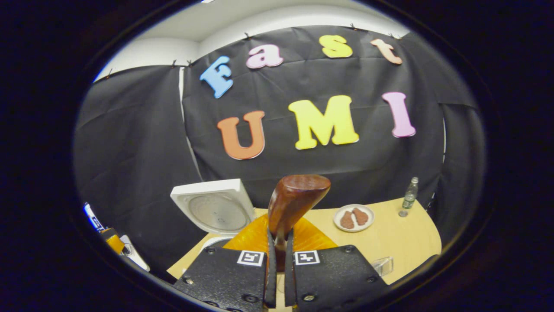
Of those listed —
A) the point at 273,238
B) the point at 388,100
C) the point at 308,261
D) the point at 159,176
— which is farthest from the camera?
the point at 159,176

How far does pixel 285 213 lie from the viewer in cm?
8.3

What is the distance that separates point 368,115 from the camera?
24.52 inches

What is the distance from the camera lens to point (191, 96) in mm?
785

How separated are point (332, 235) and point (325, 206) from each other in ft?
0.998

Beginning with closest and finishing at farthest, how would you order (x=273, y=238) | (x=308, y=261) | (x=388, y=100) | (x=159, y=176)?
(x=308, y=261), (x=273, y=238), (x=388, y=100), (x=159, y=176)

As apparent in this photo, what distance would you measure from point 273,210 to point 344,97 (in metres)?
0.800

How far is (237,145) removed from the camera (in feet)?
2.781

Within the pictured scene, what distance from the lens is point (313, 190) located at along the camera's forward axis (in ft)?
0.241

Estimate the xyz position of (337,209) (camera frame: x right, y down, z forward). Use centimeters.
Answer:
(32.8, 31.2, 66.6)

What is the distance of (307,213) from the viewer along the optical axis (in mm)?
694

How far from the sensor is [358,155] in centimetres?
68.0

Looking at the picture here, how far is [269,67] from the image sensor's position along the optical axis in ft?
2.318

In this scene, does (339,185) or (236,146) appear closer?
(339,185)

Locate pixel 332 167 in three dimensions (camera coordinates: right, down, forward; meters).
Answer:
(0.307, 0.059, 0.737)

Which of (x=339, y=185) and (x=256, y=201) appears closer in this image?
(x=339, y=185)

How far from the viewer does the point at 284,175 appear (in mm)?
827

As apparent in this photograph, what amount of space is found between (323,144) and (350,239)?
0.567 meters

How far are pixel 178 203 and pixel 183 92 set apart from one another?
0.960 metres

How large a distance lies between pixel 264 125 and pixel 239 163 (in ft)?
1.046

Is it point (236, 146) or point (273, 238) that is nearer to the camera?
point (273, 238)

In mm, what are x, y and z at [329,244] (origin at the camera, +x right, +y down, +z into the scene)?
(37, 70, 77)

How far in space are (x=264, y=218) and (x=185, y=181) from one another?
0.942 m
